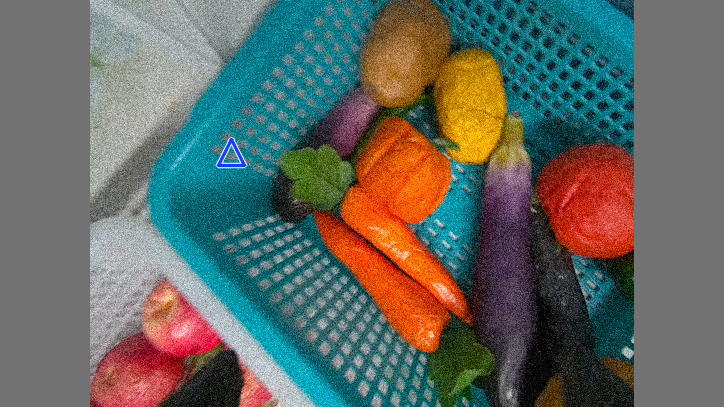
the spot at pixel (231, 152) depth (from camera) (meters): 0.229
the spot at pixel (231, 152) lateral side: left
